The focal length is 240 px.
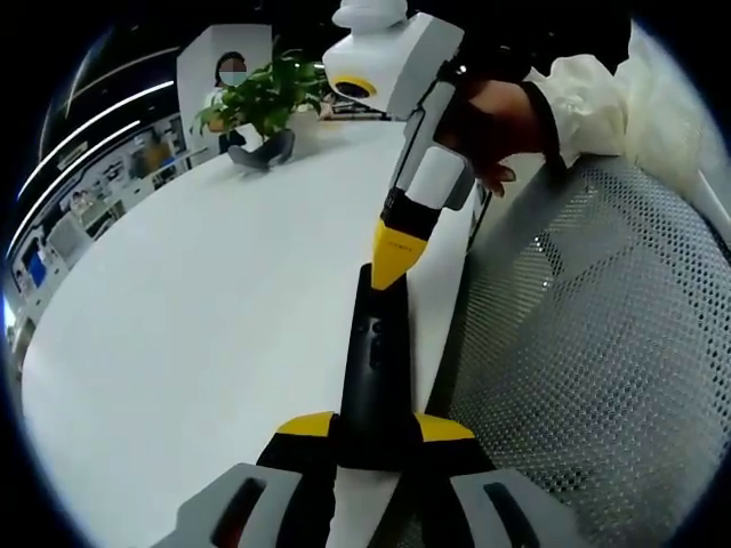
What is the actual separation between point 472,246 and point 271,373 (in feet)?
0.709

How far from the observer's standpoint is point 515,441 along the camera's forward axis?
9.5 cm

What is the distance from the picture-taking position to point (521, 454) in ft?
0.285

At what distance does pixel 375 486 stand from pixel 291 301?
0.488 ft

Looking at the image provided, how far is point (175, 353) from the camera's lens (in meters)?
0.147

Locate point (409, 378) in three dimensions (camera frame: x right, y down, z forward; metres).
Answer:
(0.018, 0.048, 0.130)

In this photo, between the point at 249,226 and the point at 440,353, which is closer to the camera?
the point at 440,353

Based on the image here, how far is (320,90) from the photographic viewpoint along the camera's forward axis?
0.473 m

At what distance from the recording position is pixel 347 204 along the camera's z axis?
31.1cm

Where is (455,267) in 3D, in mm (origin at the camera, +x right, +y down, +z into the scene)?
(73, -24, 217)

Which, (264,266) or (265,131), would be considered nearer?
(264,266)

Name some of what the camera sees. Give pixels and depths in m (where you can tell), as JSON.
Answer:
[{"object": "long black remote", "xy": [374, 365], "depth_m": 0.128}, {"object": "potted plant", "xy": [265, 97]}, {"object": "white table", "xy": [171, 320], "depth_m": 0.171}]

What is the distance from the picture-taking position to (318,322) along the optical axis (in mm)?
175

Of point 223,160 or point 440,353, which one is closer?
point 440,353

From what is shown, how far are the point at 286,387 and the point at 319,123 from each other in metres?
0.665

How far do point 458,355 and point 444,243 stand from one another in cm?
12.8

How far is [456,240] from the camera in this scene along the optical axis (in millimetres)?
251

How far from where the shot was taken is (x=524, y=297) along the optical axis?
0.468ft
